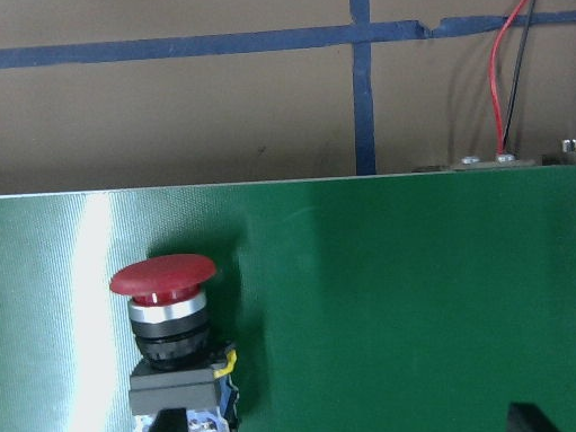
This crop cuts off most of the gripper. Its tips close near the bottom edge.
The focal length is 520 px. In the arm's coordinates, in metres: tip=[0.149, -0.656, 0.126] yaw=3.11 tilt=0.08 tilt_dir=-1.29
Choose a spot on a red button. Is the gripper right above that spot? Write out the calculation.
Red button: at (161, 280)
Going straight down, the gripper lands at: (337, 360)
Error right in the picture ≈ -0.065 m
Error up in the picture ≈ 0.039 m
Picture right, in the arm's axes = (cos(yaw), sin(yaw)) = (cos(3.11), sin(3.11)) = (-1.000, 0.032)
Picture up, in the arm's axes = (-sin(yaw), cos(yaw)) = (-0.032, -1.000)
Move = error right * picture right + error up * picture up = -0.065 * (-1.000, 0.032) + 0.039 * (-0.032, -1.000) = (0.064, -0.041) m
Goal = tip + move = (0.149, -0.656) + (0.064, -0.041) = (0.213, -0.697) m
Distance to move = sqrt(0.064^2 + (-0.041)^2) = 0.076 m
Lined up (within 0.02 m)? 0.076 >= 0.02, so no
